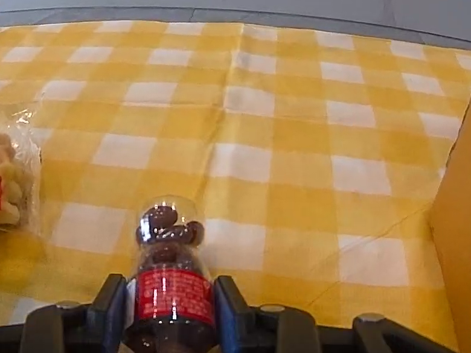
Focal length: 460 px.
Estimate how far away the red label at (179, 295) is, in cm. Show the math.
True size: about 2.0 cm
Edges: (136, 293), (211, 298)
Size in the image = sqrt((211 - 136)^2 + (298 - 293)^2) = 75 px
Distance = focal length * true size / size in the image = 460 * 2.0 / 75 = 12.3 cm
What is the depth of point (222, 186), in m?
0.205
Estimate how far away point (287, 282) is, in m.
0.165
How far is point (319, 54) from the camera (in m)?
0.301
